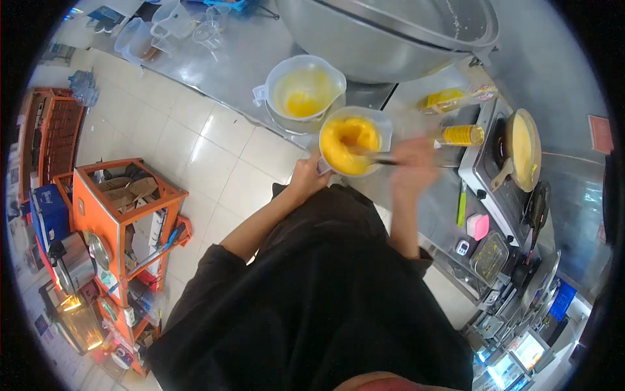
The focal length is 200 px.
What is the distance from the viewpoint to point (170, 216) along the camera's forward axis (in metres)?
1.30

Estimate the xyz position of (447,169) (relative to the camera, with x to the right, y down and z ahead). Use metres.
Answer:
(0.505, -0.117, 0.617)

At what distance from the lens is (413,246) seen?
1.054ft

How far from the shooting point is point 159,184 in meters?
1.24

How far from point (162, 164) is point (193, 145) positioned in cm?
36.1

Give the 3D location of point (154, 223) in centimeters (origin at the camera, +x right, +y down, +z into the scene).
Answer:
(-118.1, 17.0, 114.0)

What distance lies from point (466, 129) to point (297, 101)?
0.53 metres

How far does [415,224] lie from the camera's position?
310 millimetres

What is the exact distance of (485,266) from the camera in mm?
723

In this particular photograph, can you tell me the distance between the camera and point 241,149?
1357 mm

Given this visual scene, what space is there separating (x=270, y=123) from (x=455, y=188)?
0.71 metres

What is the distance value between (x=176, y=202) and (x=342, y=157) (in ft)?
4.71

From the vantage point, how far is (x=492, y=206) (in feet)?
1.90

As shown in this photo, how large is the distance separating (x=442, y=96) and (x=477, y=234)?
565 millimetres

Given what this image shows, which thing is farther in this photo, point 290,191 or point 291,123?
point 291,123

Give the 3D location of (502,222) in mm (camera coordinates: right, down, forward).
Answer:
(871, 101, 601)

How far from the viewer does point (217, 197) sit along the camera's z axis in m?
1.42

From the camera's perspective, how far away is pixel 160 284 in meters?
1.41

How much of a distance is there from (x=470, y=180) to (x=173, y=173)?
6.319 feet
